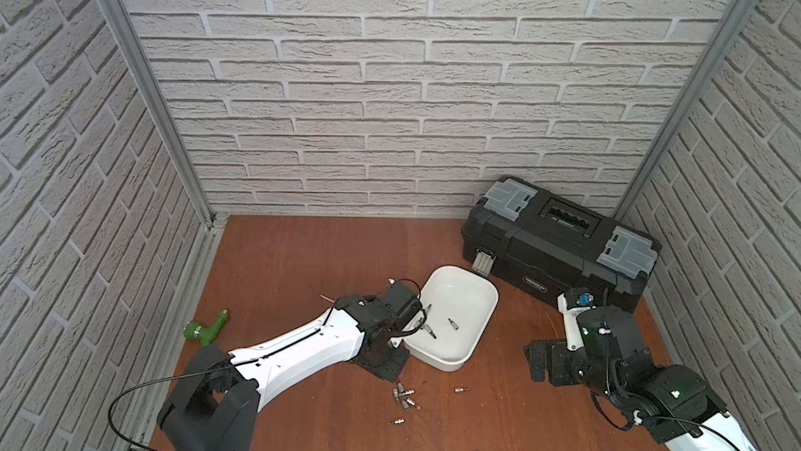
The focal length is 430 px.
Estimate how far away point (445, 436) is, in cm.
85.6
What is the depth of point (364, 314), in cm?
61.6
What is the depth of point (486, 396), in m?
0.904
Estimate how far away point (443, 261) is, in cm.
113.1
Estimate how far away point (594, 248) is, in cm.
93.1
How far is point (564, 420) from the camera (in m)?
0.870
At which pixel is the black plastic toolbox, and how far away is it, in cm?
(611, 264), 90.1 cm
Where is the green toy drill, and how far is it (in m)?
(209, 337), 0.972 m
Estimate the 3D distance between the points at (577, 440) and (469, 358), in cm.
26.1
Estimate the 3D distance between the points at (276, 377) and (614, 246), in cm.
78.0
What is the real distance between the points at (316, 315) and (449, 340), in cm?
47.8
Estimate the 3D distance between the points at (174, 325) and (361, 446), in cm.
56.1
